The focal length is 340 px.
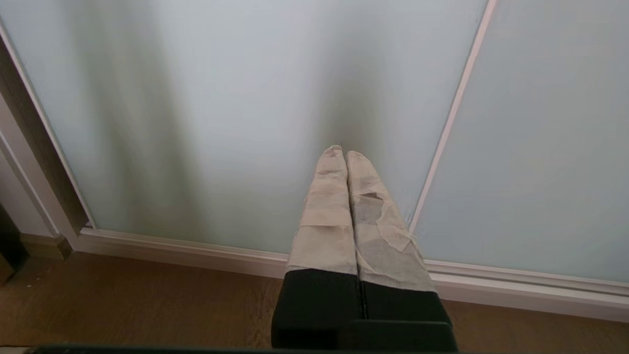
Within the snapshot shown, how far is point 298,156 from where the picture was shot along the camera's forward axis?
0.706 m

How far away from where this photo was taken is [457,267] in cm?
88.2

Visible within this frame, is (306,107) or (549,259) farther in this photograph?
(549,259)

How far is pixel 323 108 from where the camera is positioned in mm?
631

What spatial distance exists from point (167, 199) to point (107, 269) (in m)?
0.314

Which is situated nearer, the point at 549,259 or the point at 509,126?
the point at 509,126

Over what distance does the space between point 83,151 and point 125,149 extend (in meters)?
0.109

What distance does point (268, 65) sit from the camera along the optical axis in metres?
0.592

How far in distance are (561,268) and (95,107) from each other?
1.177m

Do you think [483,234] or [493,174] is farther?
[483,234]

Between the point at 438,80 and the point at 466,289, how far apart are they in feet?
2.009

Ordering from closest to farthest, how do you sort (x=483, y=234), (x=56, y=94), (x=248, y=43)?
1. (x=248, y=43)
2. (x=56, y=94)
3. (x=483, y=234)

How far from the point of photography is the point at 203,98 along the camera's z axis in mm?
647

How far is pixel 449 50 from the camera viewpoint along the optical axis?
1.789 ft

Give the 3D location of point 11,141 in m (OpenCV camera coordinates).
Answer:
(-0.675, -0.080, 0.732)

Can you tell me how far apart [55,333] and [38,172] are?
1.259 ft

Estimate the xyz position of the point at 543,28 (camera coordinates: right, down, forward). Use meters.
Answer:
(0.353, -0.229, 0.513)

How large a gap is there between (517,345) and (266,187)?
758 millimetres

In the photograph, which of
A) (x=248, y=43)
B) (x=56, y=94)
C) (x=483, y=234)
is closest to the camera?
(x=248, y=43)

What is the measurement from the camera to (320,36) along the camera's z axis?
0.553 metres

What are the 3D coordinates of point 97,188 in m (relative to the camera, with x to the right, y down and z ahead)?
(-0.545, 0.029, 0.829)

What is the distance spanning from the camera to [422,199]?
743 mm

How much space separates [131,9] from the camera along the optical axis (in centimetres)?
55.7
